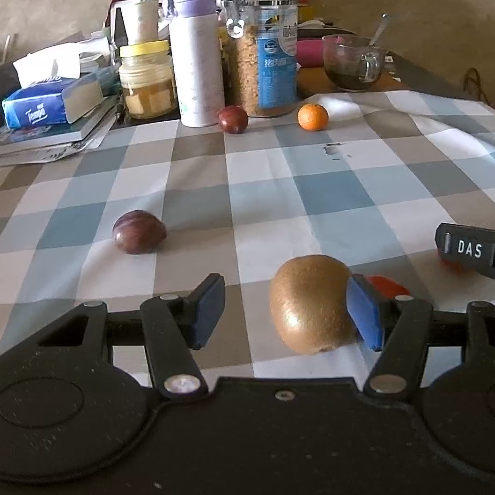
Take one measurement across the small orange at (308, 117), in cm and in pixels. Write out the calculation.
Physical span ~ 3.9 cm
Edge pixels: (297, 117), (328, 117)
Span in pixels = 328 - 297 = 31 px
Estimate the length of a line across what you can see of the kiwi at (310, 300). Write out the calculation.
Physical span ~ 5.5 cm
Edge pixels: (307, 255), (314, 353)
Span in pixels = sqrt((314 - 307)**2 + (353 - 255)**2) = 98 px
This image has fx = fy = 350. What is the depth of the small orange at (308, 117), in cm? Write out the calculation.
Depth = focal length * physical span / span in pixels = 350 * 3.9 / 31 = 44.0 cm
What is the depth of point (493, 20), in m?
1.520
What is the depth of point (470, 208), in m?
0.303
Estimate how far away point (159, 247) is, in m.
0.268
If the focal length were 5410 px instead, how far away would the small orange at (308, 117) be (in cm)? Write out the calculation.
Depth = focal length * physical span / span in pixels = 5410 * 3.9 / 31 = 680.6 cm
